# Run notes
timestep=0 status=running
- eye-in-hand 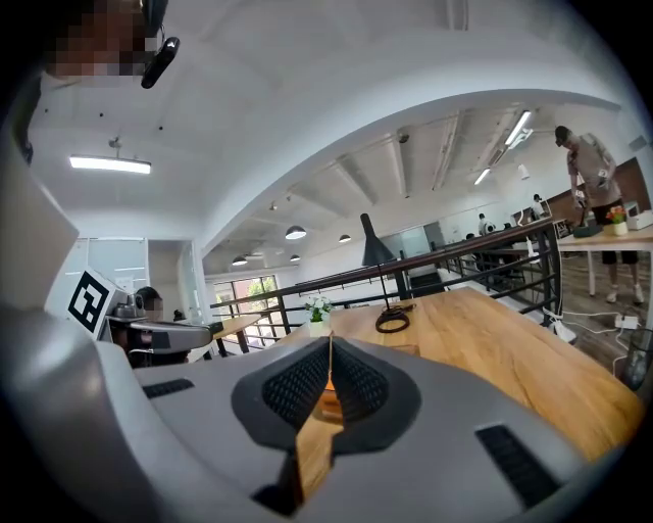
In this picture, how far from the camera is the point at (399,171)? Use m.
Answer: 4.04 m
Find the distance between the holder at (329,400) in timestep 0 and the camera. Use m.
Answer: 0.23 m
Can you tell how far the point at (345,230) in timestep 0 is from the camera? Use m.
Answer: 6.90 m
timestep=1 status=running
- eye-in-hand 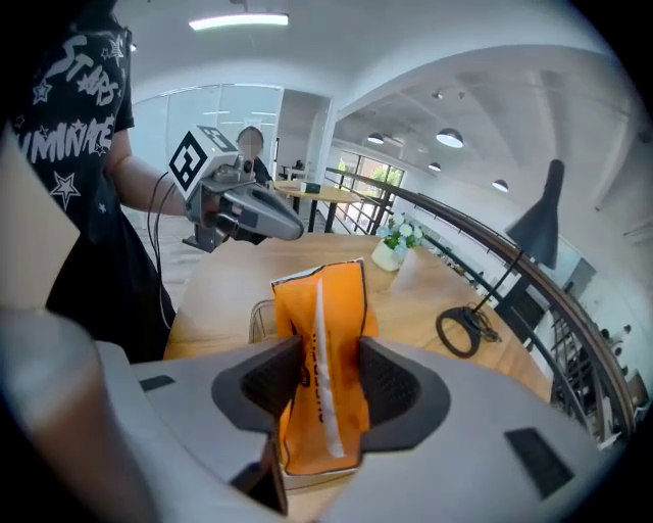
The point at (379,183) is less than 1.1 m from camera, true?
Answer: no
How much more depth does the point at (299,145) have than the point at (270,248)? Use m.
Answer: 4.15 m
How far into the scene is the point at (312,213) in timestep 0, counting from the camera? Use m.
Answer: 5.56 m
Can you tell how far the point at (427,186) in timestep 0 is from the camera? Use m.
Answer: 5.06 m
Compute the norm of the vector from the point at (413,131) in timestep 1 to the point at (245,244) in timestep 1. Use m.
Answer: 6.81 m
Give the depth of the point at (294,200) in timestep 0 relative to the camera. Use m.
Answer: 4.41 m
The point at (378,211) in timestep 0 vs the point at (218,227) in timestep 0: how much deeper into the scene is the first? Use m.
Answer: 4.01 m
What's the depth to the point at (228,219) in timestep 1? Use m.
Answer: 0.18 m
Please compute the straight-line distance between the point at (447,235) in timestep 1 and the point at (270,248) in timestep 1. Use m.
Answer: 7.17 m
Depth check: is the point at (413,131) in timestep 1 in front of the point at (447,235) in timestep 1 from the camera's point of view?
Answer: yes
